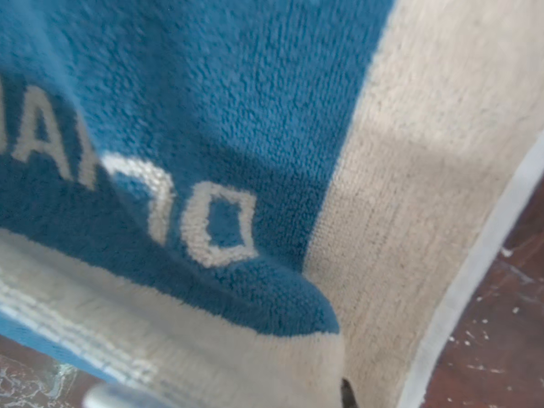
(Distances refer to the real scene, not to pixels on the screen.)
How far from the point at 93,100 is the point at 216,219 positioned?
45mm

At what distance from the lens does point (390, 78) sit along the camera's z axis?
7.9 centimetres

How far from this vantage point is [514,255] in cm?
8.7

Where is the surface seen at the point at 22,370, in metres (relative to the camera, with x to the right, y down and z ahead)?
(-0.136, 0.088, 0.196)

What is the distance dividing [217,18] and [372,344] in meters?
0.104

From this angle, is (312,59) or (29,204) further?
(29,204)

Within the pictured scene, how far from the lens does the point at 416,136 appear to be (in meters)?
0.082

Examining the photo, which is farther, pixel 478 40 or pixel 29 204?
pixel 29 204

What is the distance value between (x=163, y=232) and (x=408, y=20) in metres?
0.089

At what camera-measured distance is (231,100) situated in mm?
90

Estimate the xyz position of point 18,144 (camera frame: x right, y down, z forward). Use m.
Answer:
(-0.080, -0.018, 0.118)

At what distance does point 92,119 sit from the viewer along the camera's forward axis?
10.0cm

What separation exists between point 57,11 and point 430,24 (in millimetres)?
95

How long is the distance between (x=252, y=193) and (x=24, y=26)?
77 millimetres

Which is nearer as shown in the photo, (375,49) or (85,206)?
(375,49)

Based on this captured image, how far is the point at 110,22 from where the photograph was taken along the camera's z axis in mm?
89

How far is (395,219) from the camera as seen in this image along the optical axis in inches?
3.57

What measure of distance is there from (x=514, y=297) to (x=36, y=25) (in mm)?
163

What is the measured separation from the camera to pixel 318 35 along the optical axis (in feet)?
0.259

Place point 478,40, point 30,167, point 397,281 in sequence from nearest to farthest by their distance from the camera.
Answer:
point 478,40 < point 397,281 < point 30,167

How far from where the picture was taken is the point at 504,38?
0.069m

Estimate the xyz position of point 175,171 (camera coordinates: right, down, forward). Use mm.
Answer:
(-28, -9, 99)

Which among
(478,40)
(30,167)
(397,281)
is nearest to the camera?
(478,40)
